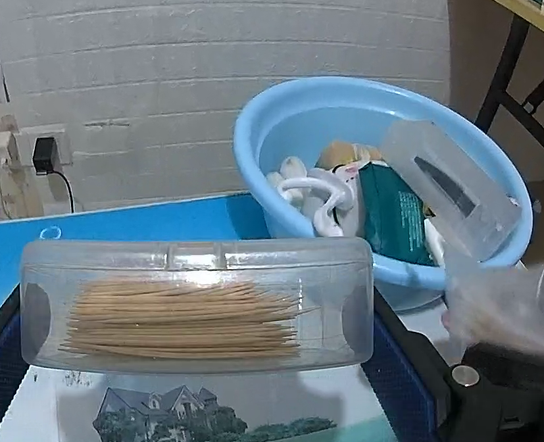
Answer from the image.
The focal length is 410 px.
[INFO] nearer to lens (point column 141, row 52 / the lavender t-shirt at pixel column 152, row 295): no lavender t-shirt visible
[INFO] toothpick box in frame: yes
